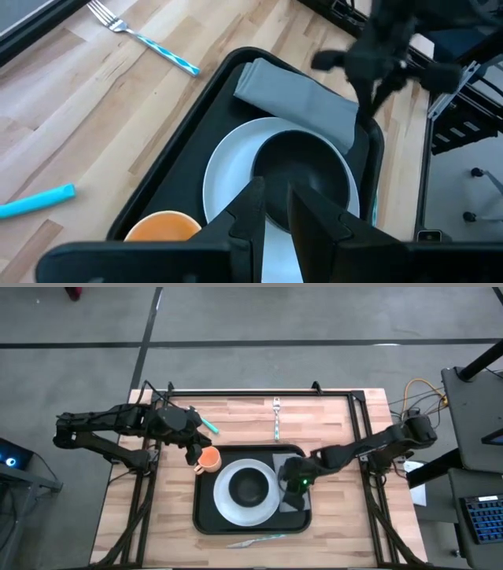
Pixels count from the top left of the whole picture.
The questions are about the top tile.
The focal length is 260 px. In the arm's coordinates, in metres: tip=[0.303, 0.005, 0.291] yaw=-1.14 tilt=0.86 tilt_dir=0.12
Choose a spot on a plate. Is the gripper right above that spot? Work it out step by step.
Plate: at (228, 169)
Going straight down, the gripper lands at: (192, 245)
Error right in the picture ≈ 0.044 m
Error up in the picture ≈ 0.114 m
Picture right, in the arm's axes = (cos(yaw), sin(yaw)) = (cos(-1.14), sin(-1.14)) = (0.418, -0.909)
Picture up, in the arm's axes = (-sin(yaw), cos(yaw)) = (0.909, 0.418)
Move = error right × picture right + error up × picture up = 0.044 × (0.418, -0.909) + 0.114 × (0.909, 0.418) = (0.122, 0.008) m
Goal = tip + move = (0.303, 0.005) + (0.122, 0.008) = (0.425, 0.013) m
Distance to move = √(0.122² + 0.008²) = 0.122 m
Lined up (within 0.02 m)? 0.122 ≥ 0.02, so no
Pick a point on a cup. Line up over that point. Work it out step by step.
Cup: at (161, 226)
Going straight down, the gripper lands at: (192, 245)
Error right in the picture ≈ -0.044 m
Error up in the picture ≈ 0.012 m
Picture right, in the arm's axes = (cos(yaw), sin(yaw)) = (cos(-1.14), sin(-1.14)) = (0.418, -0.909)
Picture up, in the arm's axes = (-sin(yaw), cos(yaw)) = (0.909, 0.418)
Move = error right × picture right + error up × picture up = -0.044 × (0.418, -0.909) + 0.012 × (0.909, 0.418) = (-0.007, 0.045) m
Goal = tip + move = (0.303, 0.005) + (-0.007, 0.045) = (0.296, 0.050) m
Distance to move = √((-0.007)² + 0.045²) = 0.046 m
Lined up before the move (within 0.02 m)? 0.046 ≥ 0.02, so no
